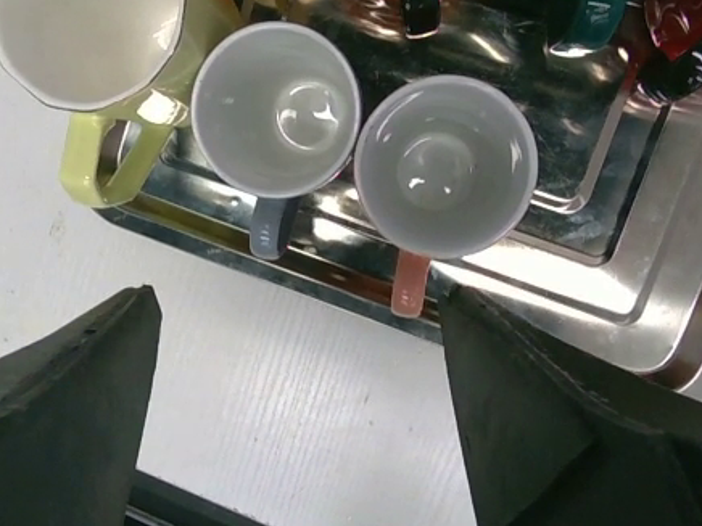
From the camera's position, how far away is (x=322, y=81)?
303 mm

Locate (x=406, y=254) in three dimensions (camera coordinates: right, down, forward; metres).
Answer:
(0.022, -0.004, 0.254)

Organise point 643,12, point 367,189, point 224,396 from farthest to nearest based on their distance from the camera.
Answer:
point 224,396 > point 643,12 > point 367,189

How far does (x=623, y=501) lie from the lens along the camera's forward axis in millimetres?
69

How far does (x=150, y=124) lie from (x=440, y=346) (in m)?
0.181

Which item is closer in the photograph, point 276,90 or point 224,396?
point 276,90

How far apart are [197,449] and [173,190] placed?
14.5 cm

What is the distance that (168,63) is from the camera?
0.218 m

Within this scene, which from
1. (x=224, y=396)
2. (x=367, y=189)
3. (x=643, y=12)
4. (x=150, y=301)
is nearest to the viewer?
(x=150, y=301)

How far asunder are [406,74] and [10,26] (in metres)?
0.185

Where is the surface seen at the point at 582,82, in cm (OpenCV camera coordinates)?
(11.3, -8.9, 31.2)

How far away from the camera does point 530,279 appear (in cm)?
32.5

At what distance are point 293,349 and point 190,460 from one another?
0.088 meters

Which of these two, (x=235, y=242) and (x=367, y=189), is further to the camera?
(x=235, y=242)

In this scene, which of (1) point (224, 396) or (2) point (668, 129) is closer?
(2) point (668, 129)

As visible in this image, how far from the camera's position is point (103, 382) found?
108 mm

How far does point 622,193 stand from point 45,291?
0.315 meters

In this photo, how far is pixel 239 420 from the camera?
13.71 inches

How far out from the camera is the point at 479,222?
251 mm

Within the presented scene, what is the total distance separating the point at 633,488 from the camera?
0.067m

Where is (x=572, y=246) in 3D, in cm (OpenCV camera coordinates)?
(11.0, -0.8, 32.1)

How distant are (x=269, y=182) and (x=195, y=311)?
11.5 centimetres

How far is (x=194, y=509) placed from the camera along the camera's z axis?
1.178 feet
